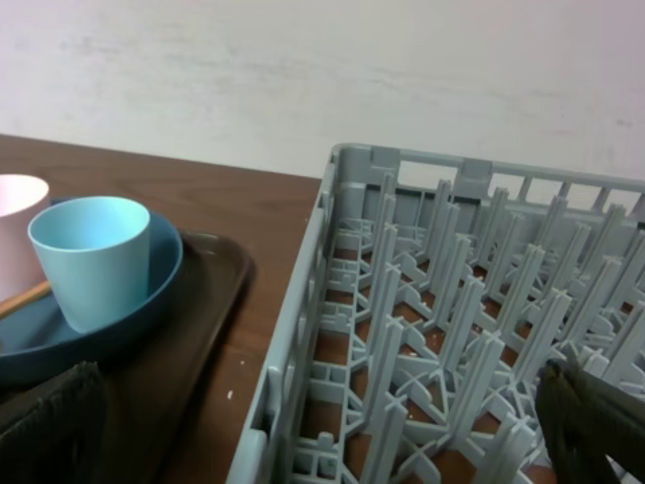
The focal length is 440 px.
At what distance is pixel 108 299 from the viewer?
29.3 centimetres

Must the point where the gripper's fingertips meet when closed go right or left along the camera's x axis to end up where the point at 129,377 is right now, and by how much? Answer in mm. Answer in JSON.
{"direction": "left", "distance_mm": 129}

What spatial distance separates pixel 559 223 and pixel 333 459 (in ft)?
1.04

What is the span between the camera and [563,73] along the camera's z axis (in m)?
0.52

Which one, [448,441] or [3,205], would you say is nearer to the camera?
[448,441]

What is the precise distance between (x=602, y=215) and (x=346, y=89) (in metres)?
0.32

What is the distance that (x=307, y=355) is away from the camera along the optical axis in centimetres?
27.3

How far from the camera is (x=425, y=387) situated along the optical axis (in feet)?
1.00

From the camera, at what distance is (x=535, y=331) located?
29.1cm

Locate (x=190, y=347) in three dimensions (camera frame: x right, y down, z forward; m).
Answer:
(-0.099, 0.079, 0.325)

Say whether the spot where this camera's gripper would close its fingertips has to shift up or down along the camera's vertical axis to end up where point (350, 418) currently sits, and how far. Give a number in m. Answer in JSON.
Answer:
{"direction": "down", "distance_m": 0.076}

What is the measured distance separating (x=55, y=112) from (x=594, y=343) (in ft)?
2.37

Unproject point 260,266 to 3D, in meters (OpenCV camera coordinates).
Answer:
(-0.061, 0.024, 0.426)

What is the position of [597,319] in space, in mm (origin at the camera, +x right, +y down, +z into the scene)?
(229, 64, 367)

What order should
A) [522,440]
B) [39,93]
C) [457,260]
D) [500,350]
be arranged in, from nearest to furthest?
[522,440], [500,350], [457,260], [39,93]

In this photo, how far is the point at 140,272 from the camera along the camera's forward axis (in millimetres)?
305

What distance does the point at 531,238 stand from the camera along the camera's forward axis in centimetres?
44.5

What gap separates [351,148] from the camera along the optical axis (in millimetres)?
447

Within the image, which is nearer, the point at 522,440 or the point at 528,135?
the point at 522,440

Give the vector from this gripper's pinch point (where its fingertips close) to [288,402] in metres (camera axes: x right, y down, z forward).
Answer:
(-0.014, 0.041, 0.111)

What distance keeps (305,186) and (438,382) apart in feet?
1.18

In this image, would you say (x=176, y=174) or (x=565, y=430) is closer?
(x=565, y=430)

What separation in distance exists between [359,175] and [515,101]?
23.9 centimetres

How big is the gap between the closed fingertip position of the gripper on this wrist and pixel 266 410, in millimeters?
96

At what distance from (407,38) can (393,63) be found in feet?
0.11

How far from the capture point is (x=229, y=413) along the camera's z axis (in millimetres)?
282

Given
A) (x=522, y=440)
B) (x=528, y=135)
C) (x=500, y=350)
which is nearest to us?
(x=522, y=440)
